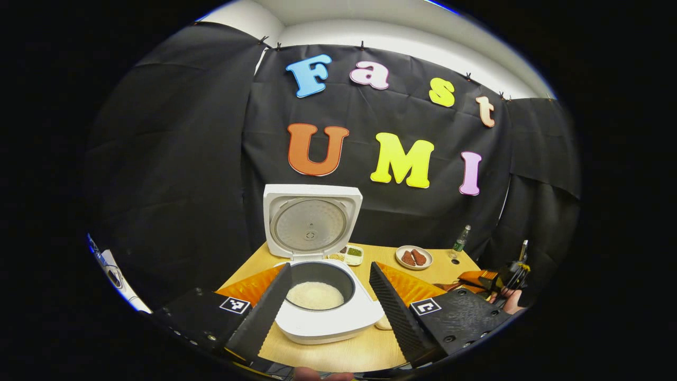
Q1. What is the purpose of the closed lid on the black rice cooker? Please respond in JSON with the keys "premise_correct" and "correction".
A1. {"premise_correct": false, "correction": "The rice cooker is white rather than black, and its lid is open."}

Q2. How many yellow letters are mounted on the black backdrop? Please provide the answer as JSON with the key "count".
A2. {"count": 2}

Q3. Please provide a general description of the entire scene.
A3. A fisheye view shows a light wooden table holding an appliance with a raised lid, with a plate of reddish-brown items and a bottle further back. Two gripper jaws with orange parts and square black-and-white markers extend into the foreground. Behind the table, colourful letters are displayed on a dark fabric backdrop.

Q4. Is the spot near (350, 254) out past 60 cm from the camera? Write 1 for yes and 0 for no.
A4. 1

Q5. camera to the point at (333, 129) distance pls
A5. 77.4 cm

